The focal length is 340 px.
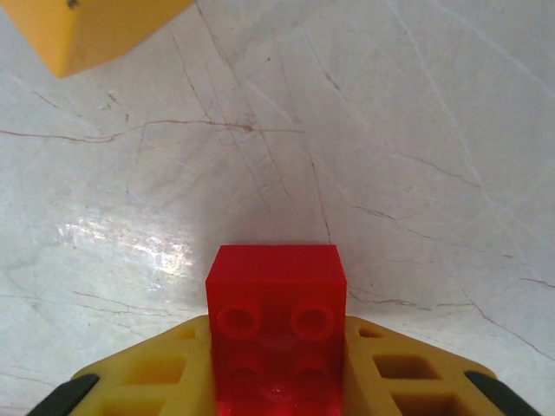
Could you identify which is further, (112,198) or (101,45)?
(112,198)

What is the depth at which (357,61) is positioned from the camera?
0.263 ft

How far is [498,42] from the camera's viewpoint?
0.077m

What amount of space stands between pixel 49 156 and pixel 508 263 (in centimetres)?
13.0

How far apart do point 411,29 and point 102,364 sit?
98 mm

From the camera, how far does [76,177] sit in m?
0.093

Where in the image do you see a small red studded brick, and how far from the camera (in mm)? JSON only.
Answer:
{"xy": [276, 287], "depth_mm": 76}

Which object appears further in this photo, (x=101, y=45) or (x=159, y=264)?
(x=159, y=264)

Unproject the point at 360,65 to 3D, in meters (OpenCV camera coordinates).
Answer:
(0.021, -0.034, 0.080)

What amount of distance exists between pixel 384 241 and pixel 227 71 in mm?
61

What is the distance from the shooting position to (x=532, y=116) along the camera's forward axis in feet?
0.270

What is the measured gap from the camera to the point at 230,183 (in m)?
0.091

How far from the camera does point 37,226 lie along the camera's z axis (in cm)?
9.8

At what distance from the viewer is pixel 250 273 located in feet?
0.260

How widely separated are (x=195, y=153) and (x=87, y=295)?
0.192ft

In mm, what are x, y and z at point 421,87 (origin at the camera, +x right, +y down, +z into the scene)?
(35, -29, 81)

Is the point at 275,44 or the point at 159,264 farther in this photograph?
the point at 159,264

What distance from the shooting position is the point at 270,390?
0.082 m
